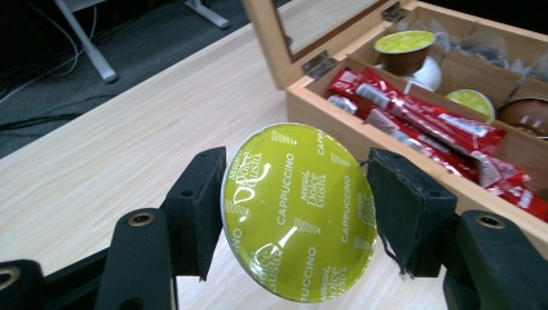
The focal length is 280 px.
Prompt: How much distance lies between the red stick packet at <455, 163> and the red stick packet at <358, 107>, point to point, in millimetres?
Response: 97

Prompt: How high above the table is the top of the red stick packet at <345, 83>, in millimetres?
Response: 77

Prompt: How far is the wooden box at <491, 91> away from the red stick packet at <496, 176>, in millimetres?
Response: 130

